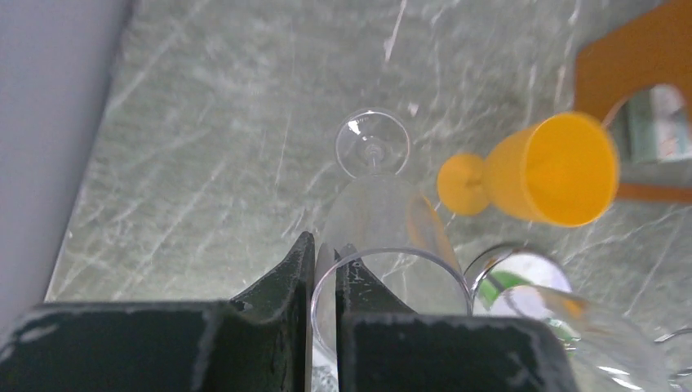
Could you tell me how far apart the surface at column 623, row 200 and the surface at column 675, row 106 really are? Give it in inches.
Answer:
4.8 inches
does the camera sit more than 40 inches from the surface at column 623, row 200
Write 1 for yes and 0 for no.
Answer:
0
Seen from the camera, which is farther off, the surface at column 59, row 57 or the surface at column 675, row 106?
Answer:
the surface at column 675, row 106
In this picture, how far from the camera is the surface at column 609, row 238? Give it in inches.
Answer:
17.7 inches
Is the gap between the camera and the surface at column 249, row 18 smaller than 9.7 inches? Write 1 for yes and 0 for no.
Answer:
0
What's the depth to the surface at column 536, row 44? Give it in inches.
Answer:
17.4 inches
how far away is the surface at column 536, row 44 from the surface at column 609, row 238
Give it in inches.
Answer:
10.5 inches
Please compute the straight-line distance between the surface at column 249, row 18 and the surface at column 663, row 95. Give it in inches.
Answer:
19.2 inches
